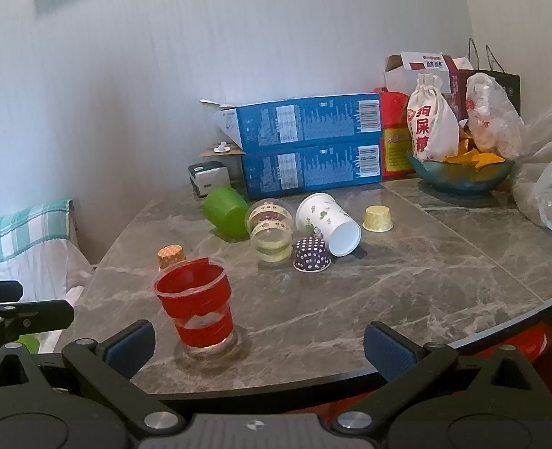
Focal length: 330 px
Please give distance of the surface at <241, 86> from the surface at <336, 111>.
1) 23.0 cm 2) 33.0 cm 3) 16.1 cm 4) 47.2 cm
2
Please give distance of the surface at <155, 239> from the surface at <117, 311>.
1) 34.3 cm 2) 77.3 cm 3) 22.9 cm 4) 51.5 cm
3
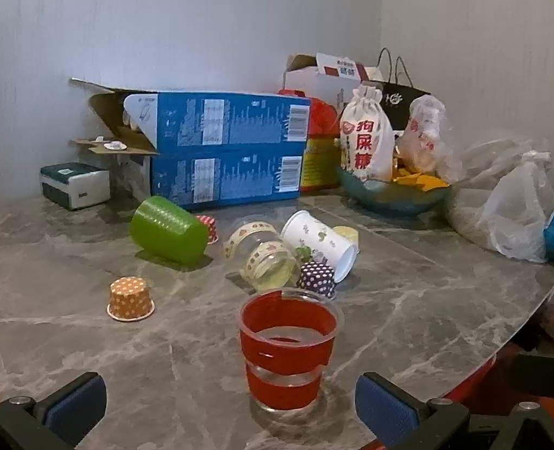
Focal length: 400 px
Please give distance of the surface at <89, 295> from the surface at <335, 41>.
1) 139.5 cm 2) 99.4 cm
2
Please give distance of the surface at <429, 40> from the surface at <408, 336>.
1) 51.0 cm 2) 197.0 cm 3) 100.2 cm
3
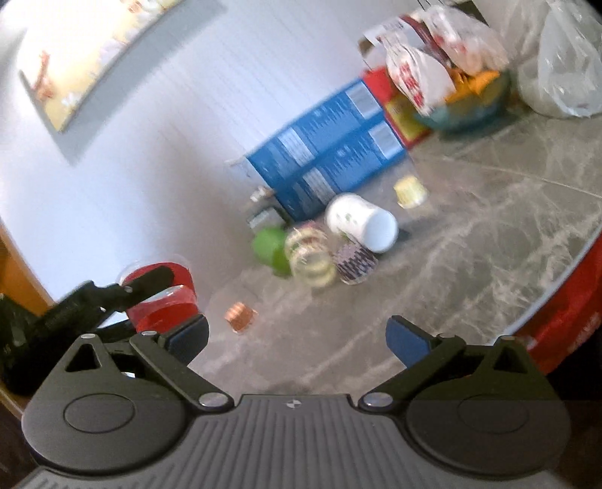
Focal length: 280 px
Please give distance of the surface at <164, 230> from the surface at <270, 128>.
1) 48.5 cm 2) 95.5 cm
1
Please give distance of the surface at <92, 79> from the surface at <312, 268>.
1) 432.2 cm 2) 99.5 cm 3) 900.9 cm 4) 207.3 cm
2
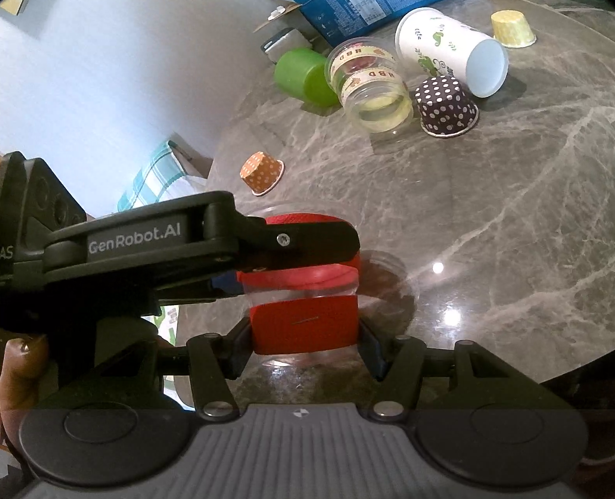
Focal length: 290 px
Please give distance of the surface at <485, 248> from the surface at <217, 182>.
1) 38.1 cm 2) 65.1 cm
1
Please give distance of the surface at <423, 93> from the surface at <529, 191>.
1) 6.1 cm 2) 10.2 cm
2
